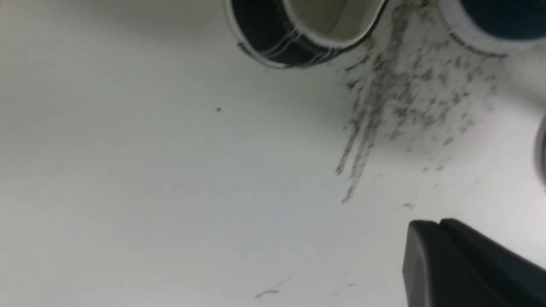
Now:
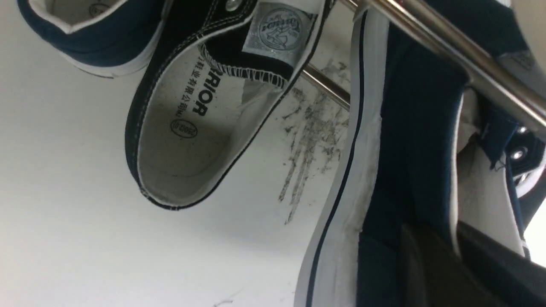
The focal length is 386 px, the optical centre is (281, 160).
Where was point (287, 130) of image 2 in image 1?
[350, 86]
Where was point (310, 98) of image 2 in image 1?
[381, 44]
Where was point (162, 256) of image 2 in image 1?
[197, 234]
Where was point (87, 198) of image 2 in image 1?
[112, 162]
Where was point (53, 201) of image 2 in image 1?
[75, 165]
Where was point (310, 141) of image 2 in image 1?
[378, 99]
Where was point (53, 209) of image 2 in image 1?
[75, 174]
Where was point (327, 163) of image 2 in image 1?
[399, 128]
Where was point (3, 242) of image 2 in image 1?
[20, 210]
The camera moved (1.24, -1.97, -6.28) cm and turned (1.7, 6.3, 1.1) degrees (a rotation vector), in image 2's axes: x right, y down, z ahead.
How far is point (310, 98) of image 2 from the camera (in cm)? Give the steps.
In image 1: (381, 44)
Lens distortion: small
Without the rotation = (381, 44) rotated by (-1.7, -6.3, -1.1) degrees = (334, 57)
Parallax in y = 57 - 98 = -41 px
Pixels from centre = 57 - 160 = -103 px
Depth = (focal length × move down - pixels from centre × move ahead) / parallax = (386 × (-1.97) - (-103) × (-6.28)) / (-41) = (-760.42 - 646.84) / (-41) = -1407.26 / (-41) = 34.3 cm
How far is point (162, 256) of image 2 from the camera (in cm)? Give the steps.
In image 1: (197, 234)
Lens distortion: small
Without the rotation = (197, 234) rotated by (-1.7, -6.3, -1.1) degrees = (152, 251)
Parallax in x = 152 - 162 = -10 px
Pixels from centre = 152 - 281 = -129 px
Depth = (focal length × move right - pixels from centre × move ahead) / parallax = (386 × 1.24 - (-129) × (-6.28)) / (-10) = (478.64 - 810.12) / (-10) = -331.48 / (-10) = 33.1 cm
